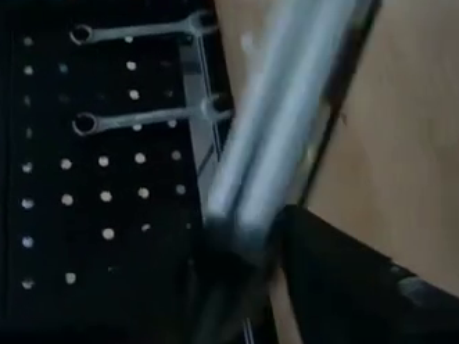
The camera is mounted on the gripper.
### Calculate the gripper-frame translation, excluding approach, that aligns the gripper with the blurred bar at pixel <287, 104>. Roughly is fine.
right 9 millimeters, up 31 millimeters

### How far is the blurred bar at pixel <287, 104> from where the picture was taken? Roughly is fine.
97 millimeters

